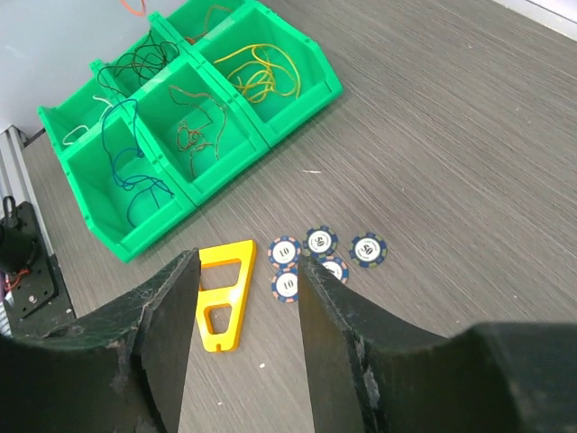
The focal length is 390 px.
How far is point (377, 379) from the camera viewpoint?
0.182 ft

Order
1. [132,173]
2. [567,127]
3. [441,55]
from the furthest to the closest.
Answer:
[132,173], [441,55], [567,127]

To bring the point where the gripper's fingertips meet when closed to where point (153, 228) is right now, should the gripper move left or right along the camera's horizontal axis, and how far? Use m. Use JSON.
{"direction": "left", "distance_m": 0.159}

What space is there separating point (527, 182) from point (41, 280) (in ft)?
2.09

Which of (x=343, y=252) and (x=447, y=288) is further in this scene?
(x=343, y=252)

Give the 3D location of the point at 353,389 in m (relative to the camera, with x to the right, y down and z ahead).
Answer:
(0.011, 0.029, 0.066)

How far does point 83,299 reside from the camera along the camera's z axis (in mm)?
521

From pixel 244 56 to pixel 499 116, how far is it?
352 millimetres

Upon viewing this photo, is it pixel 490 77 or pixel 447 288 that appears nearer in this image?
pixel 447 288

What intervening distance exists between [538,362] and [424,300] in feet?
1.31

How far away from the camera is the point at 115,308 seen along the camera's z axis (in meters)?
0.09

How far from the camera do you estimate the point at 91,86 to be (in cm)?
64.7

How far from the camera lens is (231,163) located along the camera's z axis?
0.49m

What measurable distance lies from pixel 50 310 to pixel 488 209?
0.58m

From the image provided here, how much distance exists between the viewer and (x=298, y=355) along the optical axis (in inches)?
16.54

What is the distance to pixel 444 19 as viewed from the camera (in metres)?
0.55

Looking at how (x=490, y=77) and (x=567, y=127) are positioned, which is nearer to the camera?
(x=567, y=127)

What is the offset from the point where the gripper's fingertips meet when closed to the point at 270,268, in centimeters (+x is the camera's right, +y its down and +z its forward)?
(-0.7, 4.5, 31.9)

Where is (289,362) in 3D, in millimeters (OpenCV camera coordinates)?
(0, 156, 419)

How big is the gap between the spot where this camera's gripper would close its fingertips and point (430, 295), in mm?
314

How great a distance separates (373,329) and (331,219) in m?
0.40

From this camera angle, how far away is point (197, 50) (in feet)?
1.76

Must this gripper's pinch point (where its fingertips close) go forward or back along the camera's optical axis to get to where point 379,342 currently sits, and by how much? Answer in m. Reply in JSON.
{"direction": "back", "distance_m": 0.081}

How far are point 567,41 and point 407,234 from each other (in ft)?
0.99

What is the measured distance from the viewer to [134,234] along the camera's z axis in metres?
0.49

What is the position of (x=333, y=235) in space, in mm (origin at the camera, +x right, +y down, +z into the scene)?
(51, 23, 461)

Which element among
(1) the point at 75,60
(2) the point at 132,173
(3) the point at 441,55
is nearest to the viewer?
(3) the point at 441,55
